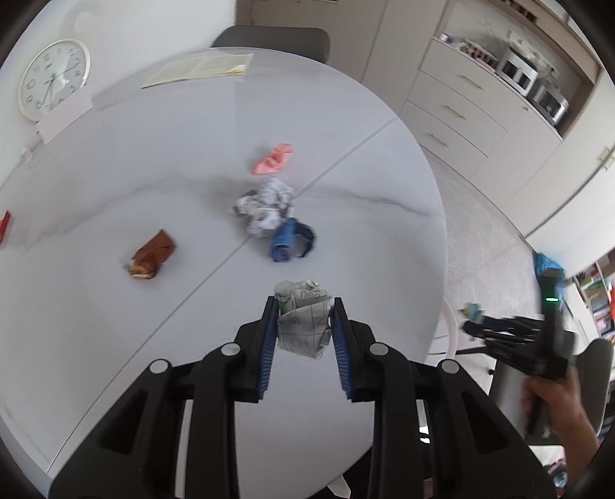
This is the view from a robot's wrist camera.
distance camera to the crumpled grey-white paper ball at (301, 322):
0.114 m
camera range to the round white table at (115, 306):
0.199 m
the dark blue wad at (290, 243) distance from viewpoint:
0.233 m
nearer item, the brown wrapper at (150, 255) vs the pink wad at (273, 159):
the brown wrapper
